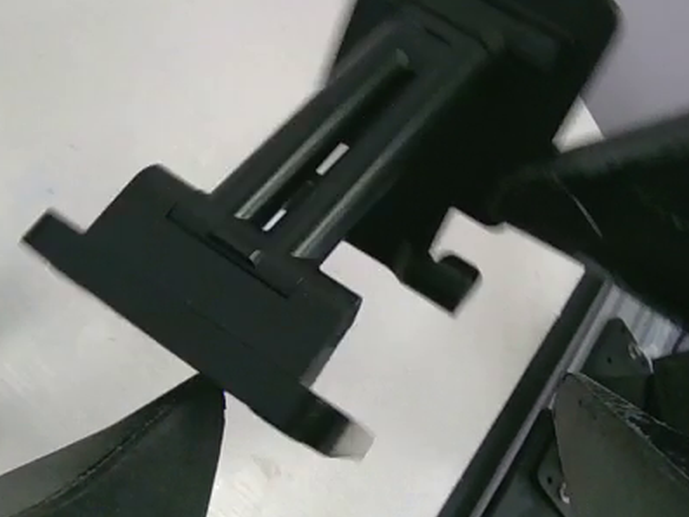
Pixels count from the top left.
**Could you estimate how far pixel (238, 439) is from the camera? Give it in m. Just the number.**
0.374

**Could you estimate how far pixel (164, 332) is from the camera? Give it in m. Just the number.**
0.124

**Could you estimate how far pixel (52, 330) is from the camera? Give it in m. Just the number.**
0.334

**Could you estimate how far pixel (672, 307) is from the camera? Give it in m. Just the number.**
0.177

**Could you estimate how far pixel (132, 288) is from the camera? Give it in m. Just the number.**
0.128

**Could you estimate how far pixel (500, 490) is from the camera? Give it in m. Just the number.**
0.482

